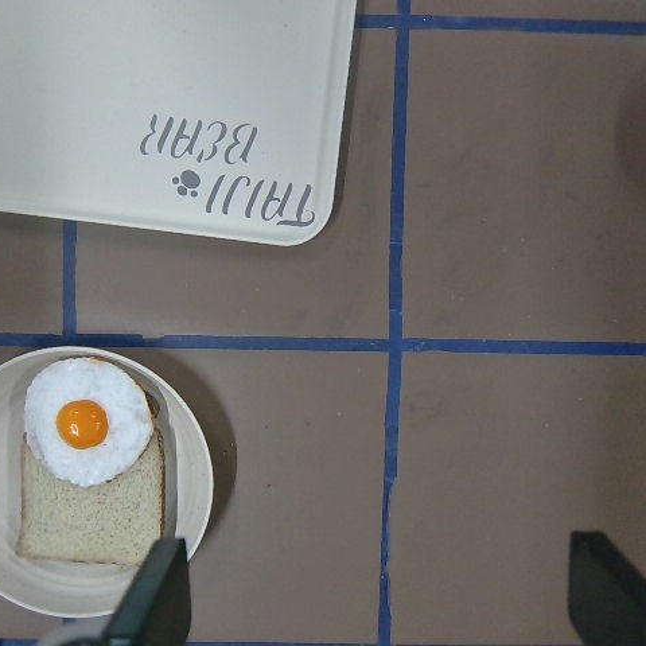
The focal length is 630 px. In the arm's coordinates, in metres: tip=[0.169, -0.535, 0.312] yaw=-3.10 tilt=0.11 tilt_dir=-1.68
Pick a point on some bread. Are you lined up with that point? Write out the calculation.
Bread: pixel (112, 521)
Spot straight below the gripper: (339, 399)
Gap right in the image ≈ -0.170 m
Gap up in the image ≈ -0.084 m
Image right, in the arm's axes = (cos(yaw), sin(yaw)) = (cos(-3.10), sin(-3.10)) = (-0.999, -0.042)
Image up, in the arm's axes = (-sin(yaw), cos(yaw)) = (0.042, -0.999)
Move = gap right * image right + gap up * image up = -0.170 * (-0.999, -0.042) + (-0.084) * (0.042, -0.999) = (0.166, 0.091) m
Goal = tip + move = (0.169, -0.535) + (0.166, 0.091) = (0.335, -0.444) m
Length of the move = sqrt(0.166^2 + 0.091^2) = 0.189 m
Lined up (within 0.02 m)? 0.189 >= 0.02, so no
